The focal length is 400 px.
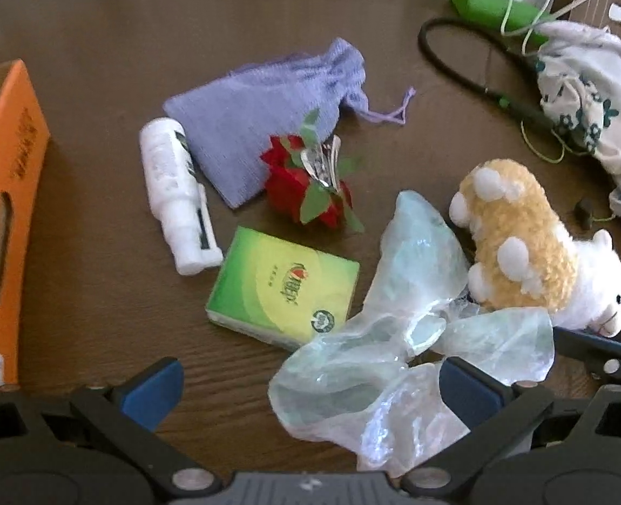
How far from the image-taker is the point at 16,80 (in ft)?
0.57

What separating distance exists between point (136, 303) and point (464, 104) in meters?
0.30

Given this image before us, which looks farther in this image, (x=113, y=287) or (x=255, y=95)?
(x=255, y=95)

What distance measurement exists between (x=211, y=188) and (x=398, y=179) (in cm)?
12.2

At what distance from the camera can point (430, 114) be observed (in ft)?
0.99

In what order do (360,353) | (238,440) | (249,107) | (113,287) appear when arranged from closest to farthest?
(360,353)
(238,440)
(113,287)
(249,107)

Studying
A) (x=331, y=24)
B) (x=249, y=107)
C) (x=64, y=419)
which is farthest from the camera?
(x=331, y=24)

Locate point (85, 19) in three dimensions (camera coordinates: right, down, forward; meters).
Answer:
(-0.230, -0.240, 0.315)

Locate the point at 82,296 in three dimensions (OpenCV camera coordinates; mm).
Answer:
(-126, 24, 198)

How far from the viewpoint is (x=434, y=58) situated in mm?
333

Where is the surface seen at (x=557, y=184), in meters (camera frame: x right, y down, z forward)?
(0.208, -0.059, 0.293)

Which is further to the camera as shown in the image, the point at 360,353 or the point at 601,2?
the point at 601,2

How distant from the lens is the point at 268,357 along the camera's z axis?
200 mm

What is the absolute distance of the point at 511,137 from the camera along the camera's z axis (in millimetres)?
308

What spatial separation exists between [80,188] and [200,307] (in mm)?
116

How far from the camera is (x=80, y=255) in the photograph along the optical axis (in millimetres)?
208

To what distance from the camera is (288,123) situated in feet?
0.78

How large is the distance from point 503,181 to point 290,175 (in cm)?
12.1

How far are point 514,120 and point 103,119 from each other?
1.123 ft

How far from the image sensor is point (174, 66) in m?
0.29

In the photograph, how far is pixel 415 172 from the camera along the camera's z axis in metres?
0.27

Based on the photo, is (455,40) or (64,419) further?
(455,40)

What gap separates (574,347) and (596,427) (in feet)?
0.40
